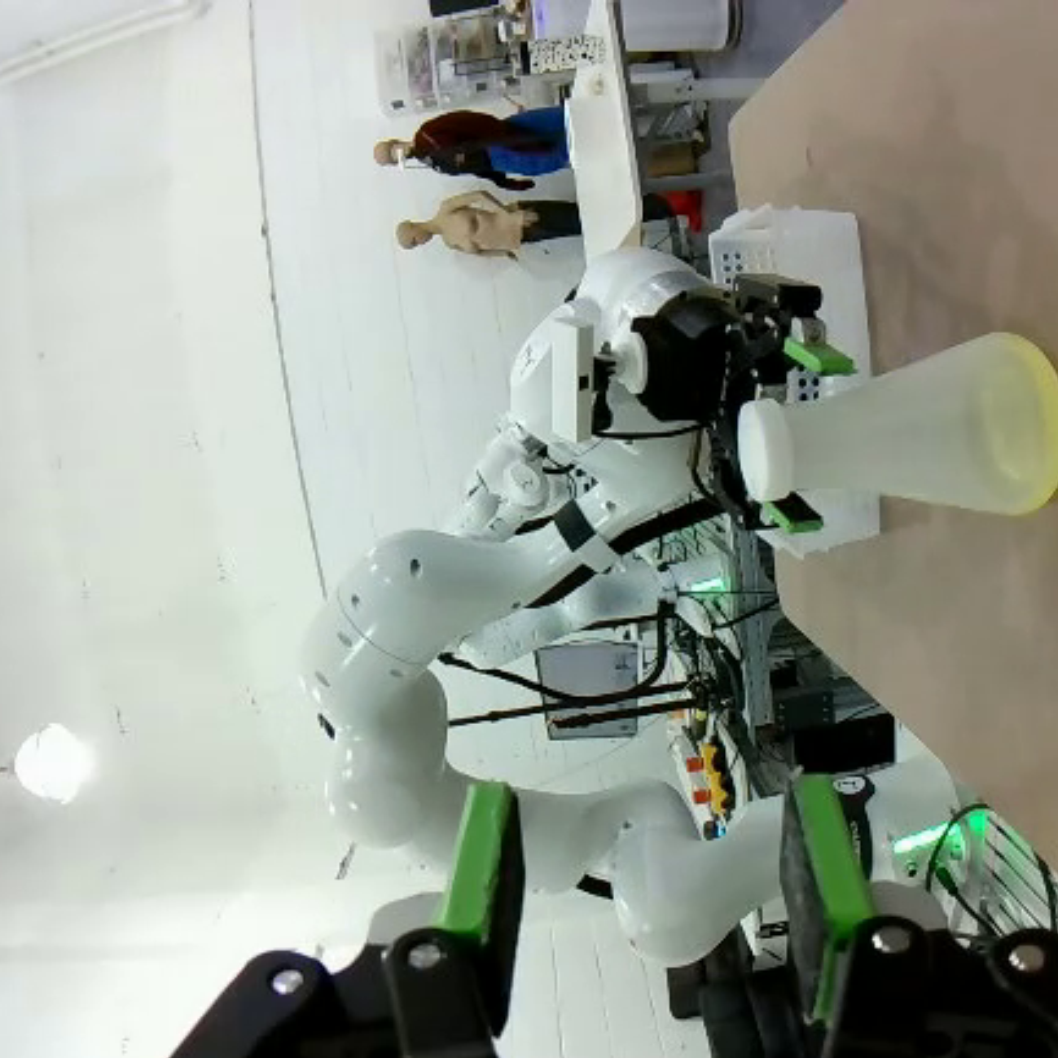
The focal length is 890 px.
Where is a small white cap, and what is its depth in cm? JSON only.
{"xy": [763, 421], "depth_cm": 45.5}
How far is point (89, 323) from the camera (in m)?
3.914
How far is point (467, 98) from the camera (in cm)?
387.2
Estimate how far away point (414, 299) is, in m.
4.140
